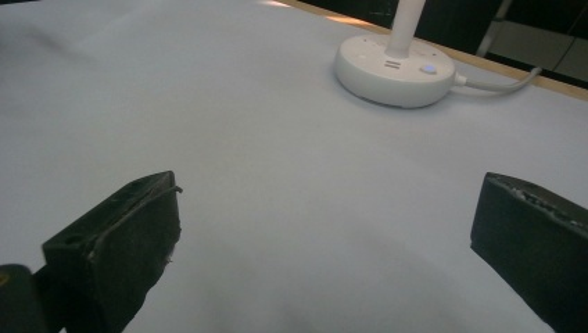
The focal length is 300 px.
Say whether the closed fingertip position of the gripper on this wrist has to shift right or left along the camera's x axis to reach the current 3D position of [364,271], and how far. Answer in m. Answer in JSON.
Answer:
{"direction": "right", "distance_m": 0.029}

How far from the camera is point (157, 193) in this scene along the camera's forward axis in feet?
0.247

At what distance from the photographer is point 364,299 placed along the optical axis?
0.149m

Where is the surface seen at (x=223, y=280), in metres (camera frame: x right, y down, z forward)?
(-0.035, 0.058, 0.151)

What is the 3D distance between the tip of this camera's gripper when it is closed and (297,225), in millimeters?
72

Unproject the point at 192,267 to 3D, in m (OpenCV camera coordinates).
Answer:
(-0.052, 0.052, 0.155)

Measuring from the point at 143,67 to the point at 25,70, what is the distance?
0.344 feet

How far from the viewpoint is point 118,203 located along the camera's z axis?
69 mm

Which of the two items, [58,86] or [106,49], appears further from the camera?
[106,49]

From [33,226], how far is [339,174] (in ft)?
0.606

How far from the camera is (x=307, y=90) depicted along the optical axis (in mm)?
298

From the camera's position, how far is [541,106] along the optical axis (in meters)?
0.308

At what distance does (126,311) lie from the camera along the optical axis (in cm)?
6.4

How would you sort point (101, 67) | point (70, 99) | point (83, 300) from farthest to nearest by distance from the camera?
point (101, 67) → point (70, 99) → point (83, 300)

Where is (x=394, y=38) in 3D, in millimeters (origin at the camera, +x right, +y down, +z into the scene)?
(97, -123, 288)

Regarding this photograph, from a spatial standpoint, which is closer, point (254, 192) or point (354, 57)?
point (254, 192)

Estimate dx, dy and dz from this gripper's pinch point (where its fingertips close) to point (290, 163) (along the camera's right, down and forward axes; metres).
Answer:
(-0.011, -0.009, 0.106)

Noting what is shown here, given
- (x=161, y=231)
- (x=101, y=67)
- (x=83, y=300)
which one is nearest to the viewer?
(x=83, y=300)

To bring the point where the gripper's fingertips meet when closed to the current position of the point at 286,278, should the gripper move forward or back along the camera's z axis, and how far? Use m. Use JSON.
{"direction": "forward", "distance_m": 0.042}

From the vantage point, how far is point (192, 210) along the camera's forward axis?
0.182 metres

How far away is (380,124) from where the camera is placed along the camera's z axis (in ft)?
0.862

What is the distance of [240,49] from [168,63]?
0.282 feet

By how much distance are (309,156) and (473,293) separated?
130mm

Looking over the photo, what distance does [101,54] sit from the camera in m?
0.325

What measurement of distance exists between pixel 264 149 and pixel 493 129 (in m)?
0.206

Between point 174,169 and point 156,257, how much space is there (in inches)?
5.50

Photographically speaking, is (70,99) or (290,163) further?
(70,99)
